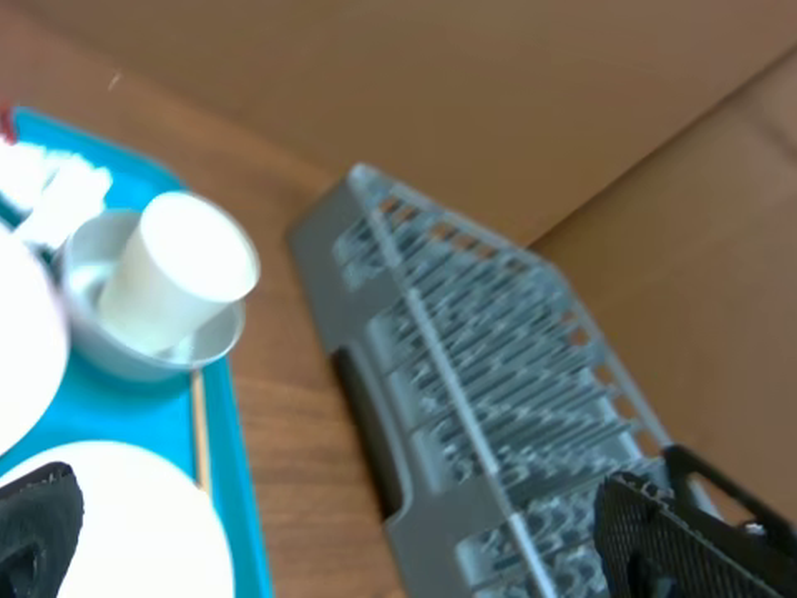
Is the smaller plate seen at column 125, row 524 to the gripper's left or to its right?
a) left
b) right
a
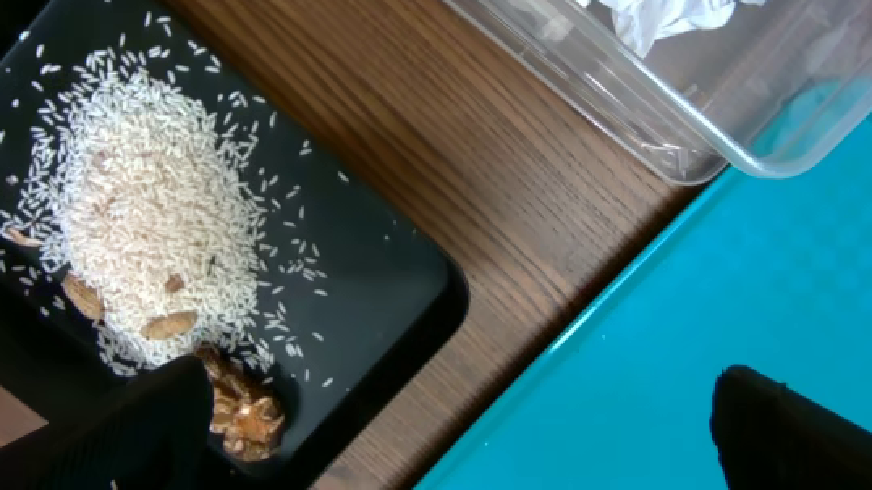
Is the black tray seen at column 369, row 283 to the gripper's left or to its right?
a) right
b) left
b
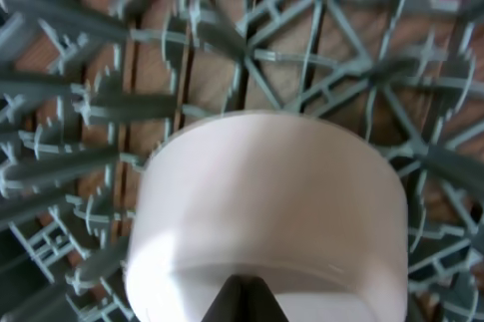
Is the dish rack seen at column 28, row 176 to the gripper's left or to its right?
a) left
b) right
a
